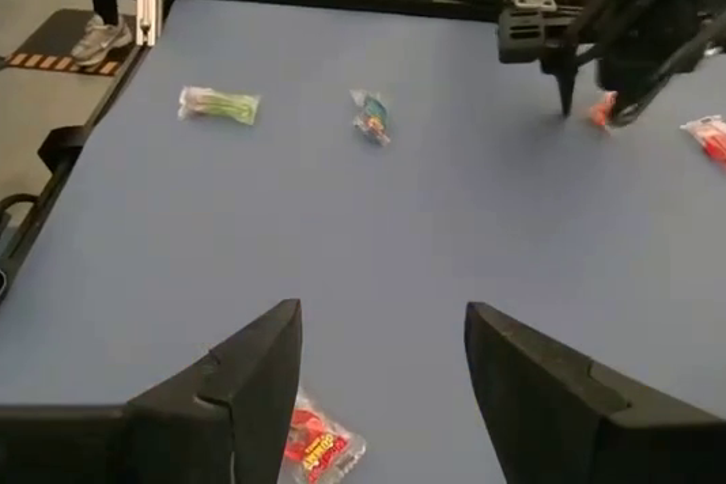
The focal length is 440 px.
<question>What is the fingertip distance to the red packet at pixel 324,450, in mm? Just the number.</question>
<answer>143</answer>
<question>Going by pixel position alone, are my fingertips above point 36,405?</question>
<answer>yes</answer>
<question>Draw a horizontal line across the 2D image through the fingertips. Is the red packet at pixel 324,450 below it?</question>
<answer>yes</answer>
